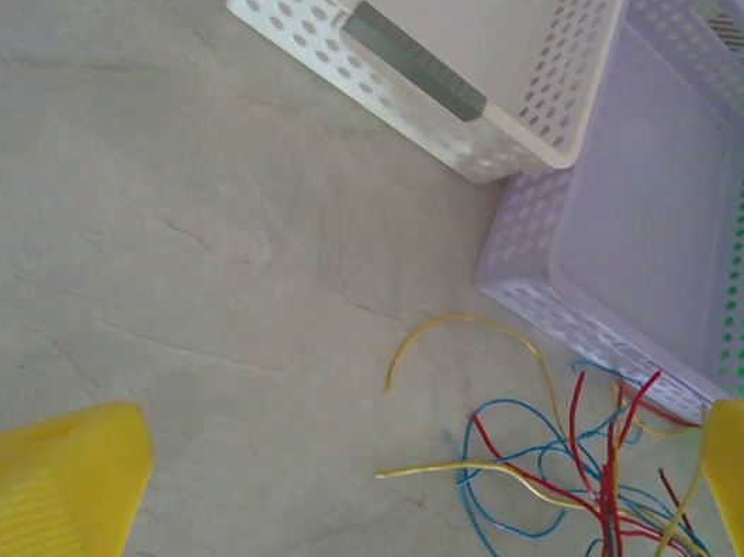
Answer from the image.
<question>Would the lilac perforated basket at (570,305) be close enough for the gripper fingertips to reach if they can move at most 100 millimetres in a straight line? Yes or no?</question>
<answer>No</answer>
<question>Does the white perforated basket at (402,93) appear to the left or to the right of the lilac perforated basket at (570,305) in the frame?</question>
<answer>Left</answer>
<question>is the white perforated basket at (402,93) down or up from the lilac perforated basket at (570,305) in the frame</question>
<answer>Up</answer>
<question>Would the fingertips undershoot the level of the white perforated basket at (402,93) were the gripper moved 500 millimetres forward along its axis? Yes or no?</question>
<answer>No</answer>
